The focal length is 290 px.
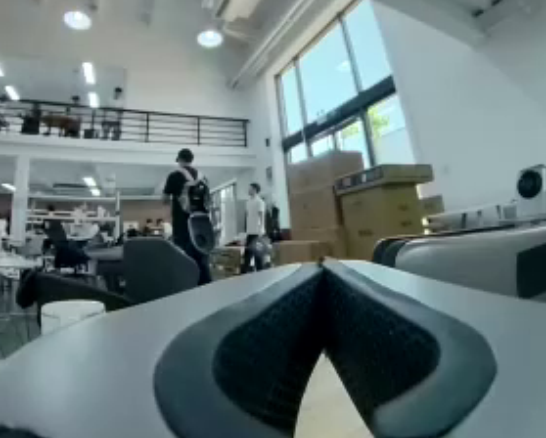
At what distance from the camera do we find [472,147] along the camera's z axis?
2.852 meters

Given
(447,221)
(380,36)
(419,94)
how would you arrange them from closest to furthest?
(447,221) → (419,94) → (380,36)

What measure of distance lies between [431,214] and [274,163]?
4.061 metres

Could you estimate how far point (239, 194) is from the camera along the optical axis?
7.349 metres

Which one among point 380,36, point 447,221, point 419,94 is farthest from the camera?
point 380,36

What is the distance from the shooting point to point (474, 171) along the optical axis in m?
2.891

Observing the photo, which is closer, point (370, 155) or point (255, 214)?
point (370, 155)

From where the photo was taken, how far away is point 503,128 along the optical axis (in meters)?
2.510

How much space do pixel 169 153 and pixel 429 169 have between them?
206.74 inches

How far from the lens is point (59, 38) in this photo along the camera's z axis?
4.771m

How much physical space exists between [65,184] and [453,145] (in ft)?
23.802

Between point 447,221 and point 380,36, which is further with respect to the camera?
point 380,36

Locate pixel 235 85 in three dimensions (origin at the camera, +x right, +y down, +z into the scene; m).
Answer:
(-0.943, -3.373, 6.924)

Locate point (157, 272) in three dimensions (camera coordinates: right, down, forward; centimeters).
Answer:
(-59.2, 30.2, 154.2)

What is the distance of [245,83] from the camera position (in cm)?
693.6

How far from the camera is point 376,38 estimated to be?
12.792 ft

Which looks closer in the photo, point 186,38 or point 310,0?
point 310,0

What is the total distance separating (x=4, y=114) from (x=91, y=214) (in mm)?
3022

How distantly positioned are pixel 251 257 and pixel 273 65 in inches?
169.67

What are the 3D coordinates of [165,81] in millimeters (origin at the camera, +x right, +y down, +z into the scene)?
(-2551, -3118, 6075)

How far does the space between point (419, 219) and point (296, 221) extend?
4.375 feet

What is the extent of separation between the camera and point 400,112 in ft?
12.818

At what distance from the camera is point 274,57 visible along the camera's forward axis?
593.2 cm
